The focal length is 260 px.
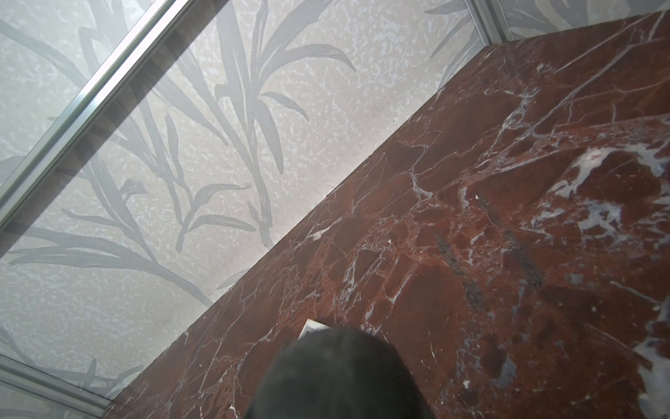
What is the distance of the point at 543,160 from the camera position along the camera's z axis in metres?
0.24

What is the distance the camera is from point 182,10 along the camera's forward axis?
39.7cm

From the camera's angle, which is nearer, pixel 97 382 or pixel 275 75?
pixel 275 75

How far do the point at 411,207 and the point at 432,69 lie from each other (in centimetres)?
34.4

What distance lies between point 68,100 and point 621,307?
718 mm

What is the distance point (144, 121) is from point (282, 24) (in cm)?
29.9

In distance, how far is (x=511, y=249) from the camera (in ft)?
0.68

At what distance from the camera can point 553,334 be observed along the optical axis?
0.16m

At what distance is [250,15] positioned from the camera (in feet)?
1.46

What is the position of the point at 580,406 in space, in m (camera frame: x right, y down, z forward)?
(0.123, 0.092, 0.131)

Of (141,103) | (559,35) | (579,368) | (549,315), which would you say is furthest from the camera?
(141,103)

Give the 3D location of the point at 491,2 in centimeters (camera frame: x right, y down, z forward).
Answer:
(28.0, -34.6, 46.3)

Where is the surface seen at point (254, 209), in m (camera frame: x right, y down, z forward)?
(-0.176, 0.000, 0.567)

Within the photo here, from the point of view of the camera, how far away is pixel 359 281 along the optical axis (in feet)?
0.99

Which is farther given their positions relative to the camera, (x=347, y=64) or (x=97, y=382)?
(x=97, y=382)

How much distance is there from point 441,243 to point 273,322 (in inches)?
9.87

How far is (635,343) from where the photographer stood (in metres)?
0.13

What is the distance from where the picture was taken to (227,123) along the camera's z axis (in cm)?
49.9

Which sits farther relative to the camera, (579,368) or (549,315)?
(549,315)

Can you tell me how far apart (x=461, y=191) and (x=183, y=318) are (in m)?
0.67

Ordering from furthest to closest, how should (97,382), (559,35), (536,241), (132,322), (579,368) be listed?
(97,382), (132,322), (559,35), (536,241), (579,368)

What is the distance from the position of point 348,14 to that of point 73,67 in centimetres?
47.2

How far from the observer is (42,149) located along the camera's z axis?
0.43 metres
